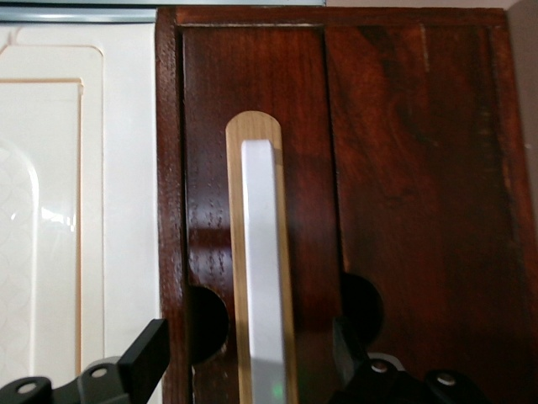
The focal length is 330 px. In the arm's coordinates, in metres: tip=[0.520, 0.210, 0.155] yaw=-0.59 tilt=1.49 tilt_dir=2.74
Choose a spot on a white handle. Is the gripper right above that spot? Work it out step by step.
White handle: pixel (262, 277)
Going straight down, the gripper lands at: (340, 305)
Error right in the image ≈ 0.015 m (measured parallel to the ground, though from here the point appears left of the landing spot)
Error up in the image ≈ 0.028 m
Image right, in the arm's axes = (cos(yaw), sin(yaw)) = (cos(-0.59), sin(-0.59)) = (0.831, -0.556)
Image up, in the arm's axes = (-sin(yaw), cos(yaw)) = (0.556, 0.831)
Move = error right * image right + error up * image up = 0.015 * (0.831, -0.556) + 0.028 * (0.556, 0.831) = (0.028, 0.015) m
Target = tip + move = (0.520, 0.210) + (0.028, 0.015) = (0.548, 0.225) m
Distance to move = sqrt(0.028^2 + 0.015^2) = 0.032 m
Lined up (within 0.02 m)? 0.032 >= 0.02, so no
